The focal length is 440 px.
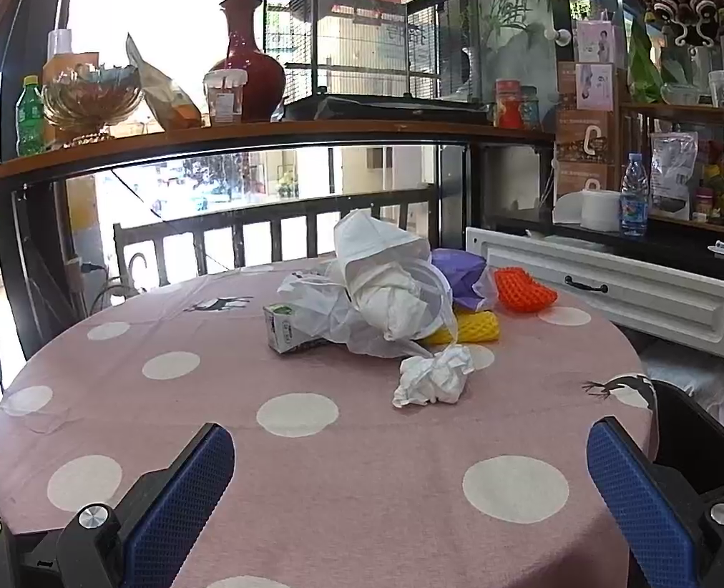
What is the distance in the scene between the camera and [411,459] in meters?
0.30

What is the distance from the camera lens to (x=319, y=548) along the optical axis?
0.730 ft

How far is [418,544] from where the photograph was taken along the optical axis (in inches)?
8.69

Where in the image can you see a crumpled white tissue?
(435,378)

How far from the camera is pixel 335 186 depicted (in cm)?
167.6

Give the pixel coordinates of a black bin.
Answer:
[703,449]

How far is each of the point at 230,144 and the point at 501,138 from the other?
799 millimetres

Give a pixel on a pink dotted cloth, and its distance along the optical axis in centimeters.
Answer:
(295, 535), 23.2 centimeters

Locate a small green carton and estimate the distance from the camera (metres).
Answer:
(285, 329), 0.460 metres

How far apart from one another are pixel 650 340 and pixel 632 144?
574mm

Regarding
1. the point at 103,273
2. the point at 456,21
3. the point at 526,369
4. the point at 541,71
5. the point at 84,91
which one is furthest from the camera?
the point at 456,21

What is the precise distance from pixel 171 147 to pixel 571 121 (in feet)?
3.56

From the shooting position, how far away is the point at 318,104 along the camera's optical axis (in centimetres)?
98.2

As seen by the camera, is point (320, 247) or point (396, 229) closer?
point (396, 229)

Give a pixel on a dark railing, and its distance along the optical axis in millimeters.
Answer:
(281, 234), 1560 millimeters

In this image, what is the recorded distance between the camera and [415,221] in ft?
6.06

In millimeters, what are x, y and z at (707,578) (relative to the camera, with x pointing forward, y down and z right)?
(42, 46, 53)

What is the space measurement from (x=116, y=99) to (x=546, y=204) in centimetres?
129.9

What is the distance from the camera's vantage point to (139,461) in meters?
0.30

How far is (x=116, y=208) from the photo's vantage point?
4.185ft

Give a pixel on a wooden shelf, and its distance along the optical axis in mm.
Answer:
(267, 138), 866 mm

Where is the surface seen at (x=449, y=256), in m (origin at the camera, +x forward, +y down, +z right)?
(0.525, -0.046, 0.106)

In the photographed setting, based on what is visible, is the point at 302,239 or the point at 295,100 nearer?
the point at 295,100
